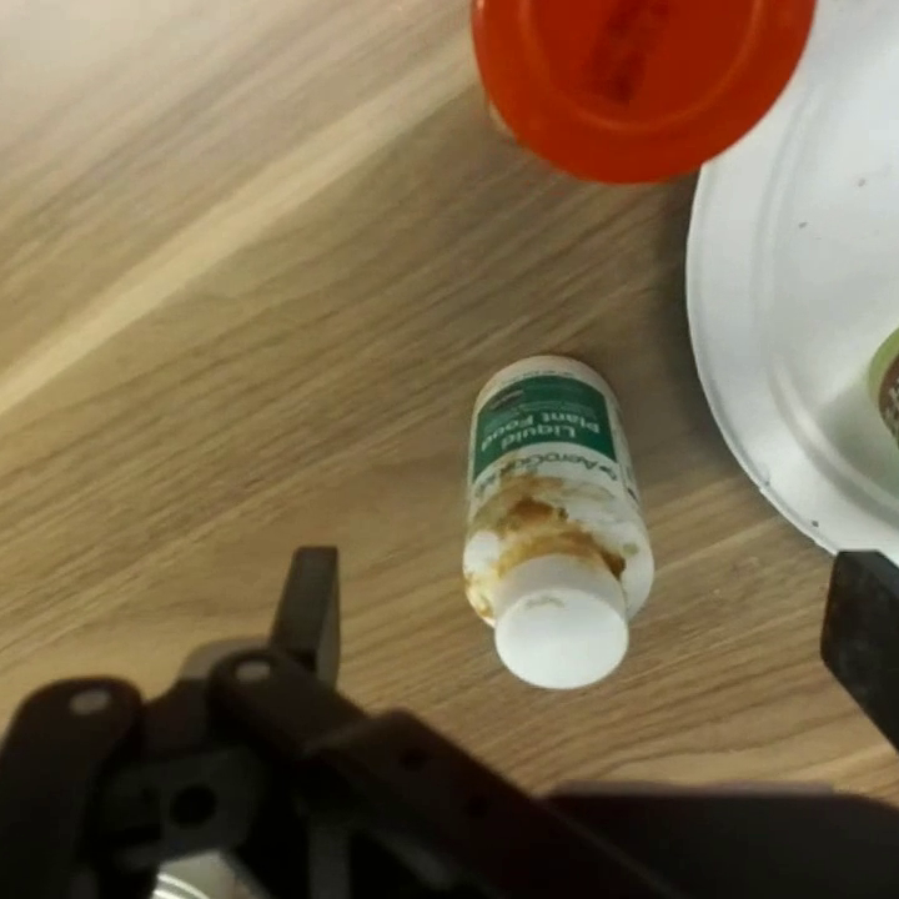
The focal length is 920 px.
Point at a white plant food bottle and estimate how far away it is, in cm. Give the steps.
Pixel: (556, 535)
Edge pixels: (467, 522), (643, 522)
Span in pixels = 643 − 467 = 176 px
Physical span ≈ 3.7 cm
Depth = focal length × physical span / span in pixels = 920 × 3.7 / 176 = 19.3 cm
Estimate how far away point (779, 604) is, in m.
0.292
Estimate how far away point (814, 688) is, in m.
0.308
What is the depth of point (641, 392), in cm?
25.9
